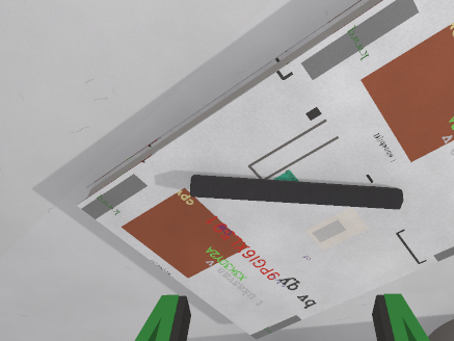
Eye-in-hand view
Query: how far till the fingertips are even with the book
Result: 63 millimetres.
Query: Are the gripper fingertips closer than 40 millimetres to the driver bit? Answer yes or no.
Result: No.
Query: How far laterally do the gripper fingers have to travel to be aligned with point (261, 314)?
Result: 10 millimetres to the left.
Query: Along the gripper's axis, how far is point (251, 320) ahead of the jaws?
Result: 58 millimetres.
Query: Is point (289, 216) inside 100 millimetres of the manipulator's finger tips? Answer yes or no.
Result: Yes.
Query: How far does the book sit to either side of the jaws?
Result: 35 millimetres to the right.
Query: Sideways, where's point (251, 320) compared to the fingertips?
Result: 15 millimetres to the left.
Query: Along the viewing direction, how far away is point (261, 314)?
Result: 220 millimetres.
